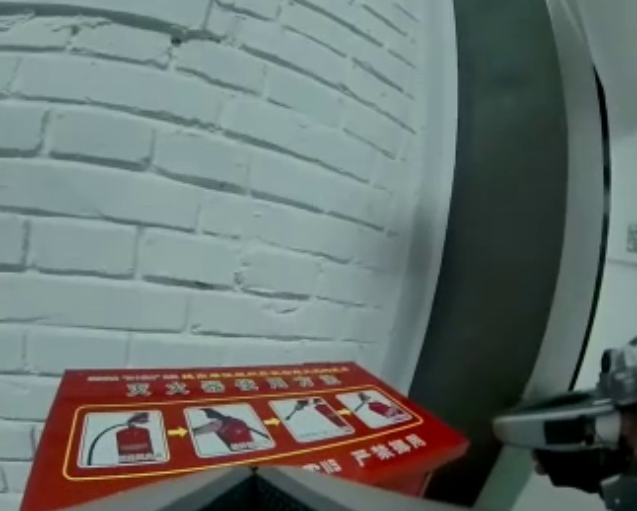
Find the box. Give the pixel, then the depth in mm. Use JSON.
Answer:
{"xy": [235, 425], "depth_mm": 204}

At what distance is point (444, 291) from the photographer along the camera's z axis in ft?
1.705

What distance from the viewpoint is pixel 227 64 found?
341mm

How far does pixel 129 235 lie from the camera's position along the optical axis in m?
0.286

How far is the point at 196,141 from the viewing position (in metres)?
0.324

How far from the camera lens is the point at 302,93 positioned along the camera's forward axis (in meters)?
0.404

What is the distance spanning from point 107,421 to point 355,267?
39.4cm

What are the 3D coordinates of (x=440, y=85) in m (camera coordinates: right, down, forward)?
(0.238, -0.320, 0.548)

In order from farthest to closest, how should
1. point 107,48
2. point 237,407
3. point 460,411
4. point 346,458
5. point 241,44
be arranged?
point 460,411 > point 241,44 > point 107,48 > point 237,407 > point 346,458

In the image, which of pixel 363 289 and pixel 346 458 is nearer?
pixel 346 458

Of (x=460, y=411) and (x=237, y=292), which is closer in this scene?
(x=237, y=292)

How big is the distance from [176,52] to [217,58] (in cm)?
5.1

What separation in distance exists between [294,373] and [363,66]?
18.62 inches

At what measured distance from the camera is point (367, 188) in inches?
18.85

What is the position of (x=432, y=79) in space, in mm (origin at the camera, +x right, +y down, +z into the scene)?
(224, -331, 548)

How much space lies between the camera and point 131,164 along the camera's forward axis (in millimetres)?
283

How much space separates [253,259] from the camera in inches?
14.82

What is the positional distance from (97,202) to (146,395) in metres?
0.212
